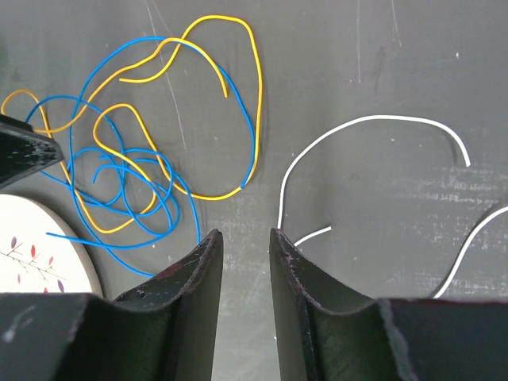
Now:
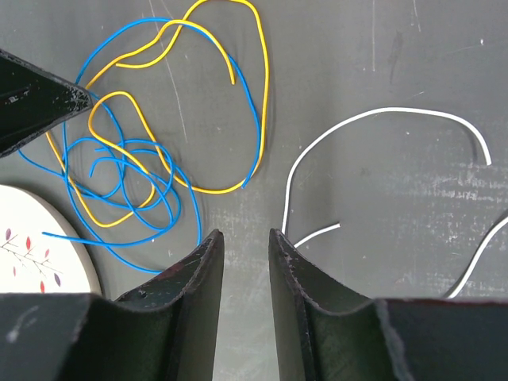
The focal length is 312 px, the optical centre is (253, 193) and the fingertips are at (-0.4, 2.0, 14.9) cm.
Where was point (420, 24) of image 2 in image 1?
[400, 39]
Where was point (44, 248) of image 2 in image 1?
[49, 255]
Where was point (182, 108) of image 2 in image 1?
[182, 119]
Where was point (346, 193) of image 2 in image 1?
[337, 197]
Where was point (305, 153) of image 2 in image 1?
[298, 160]
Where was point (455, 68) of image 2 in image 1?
[434, 79]
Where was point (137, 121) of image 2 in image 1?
[139, 131]
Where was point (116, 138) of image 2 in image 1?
[118, 147]
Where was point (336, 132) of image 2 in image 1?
[326, 139]
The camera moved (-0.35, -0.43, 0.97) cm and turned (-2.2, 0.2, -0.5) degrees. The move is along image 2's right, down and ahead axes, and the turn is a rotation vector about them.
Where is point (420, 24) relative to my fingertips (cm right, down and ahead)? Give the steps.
In image 1: (400, 39)
Lens distortion: small
Corrected for the turn = (400, 39) rotated by (2.2, -0.2, 0.5) degrees = (403, 25)
Parallax in x = 403 − 420 = -17 px
Pixels from centre = 403 − 253 = 150 px
Depth = (focal length × move right − pixels from centre × move ahead) ÷ parallax = (312 × (-0.35) − 150 × 0.97) ÷ (-17) = (-109.2 − 145.5) ÷ (-17) = -254.7 ÷ (-17) = 15.0 cm
Right of the camera = (x − centre x) × depth ÷ focal length = (420 − 253) × 15.0 ÷ 312 = 8.0 cm
Down from the camera = (y − centre y) × depth ÷ focal length = (24 − 193) × 15.0 ÷ 312 = -8.1 cm
From the fingertips = (right, down, depth) − fingertips = (8.0, -8.1, 15.0) − (-0.4, 2.0, 14.9) = (8.4, -10.1, 0.1) cm
Between the fingers? no
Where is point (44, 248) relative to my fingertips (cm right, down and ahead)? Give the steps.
In image 1: (49, 255)
Lens distortion: small
Corrected for the turn = (49, 255) rotated by (2.2, -0.2, 0.5) degrees = (48, 241)
Parallax in y = 241 − 248 = -7 px, too small to triangulate
Estimated depth ≈ 25.9 cm
Right of the camera ≈ -17.6 cm
Down from the camera ≈ 4.6 cm
From the fingertips = (right, down, depth) − fingertips = (-17.6, 4.6, 25.9) − (-0.4, 2.0, 14.9) = (-17.2, 2.6, 11.0) cm
Between the fingers? no
